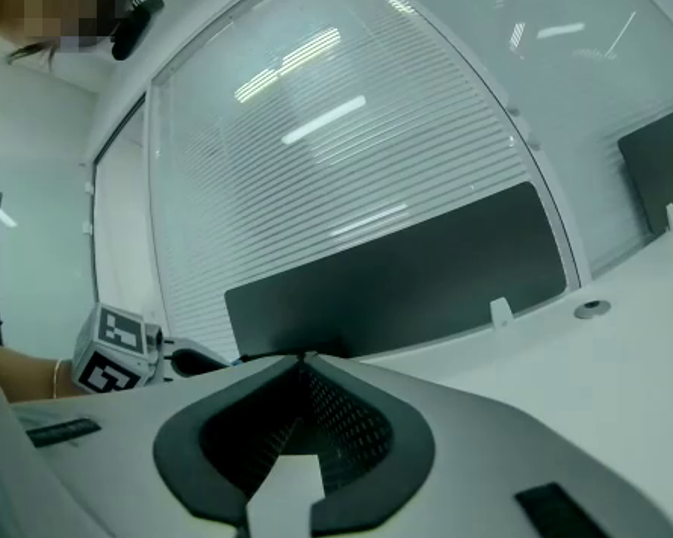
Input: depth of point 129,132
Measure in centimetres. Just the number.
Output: 97.5
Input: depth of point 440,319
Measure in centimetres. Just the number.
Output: 44.9
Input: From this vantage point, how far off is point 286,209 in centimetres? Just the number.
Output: 58.3
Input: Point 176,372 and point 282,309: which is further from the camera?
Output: point 282,309
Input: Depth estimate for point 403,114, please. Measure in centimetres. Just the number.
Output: 47.9
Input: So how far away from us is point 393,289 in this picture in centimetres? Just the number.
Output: 47.2
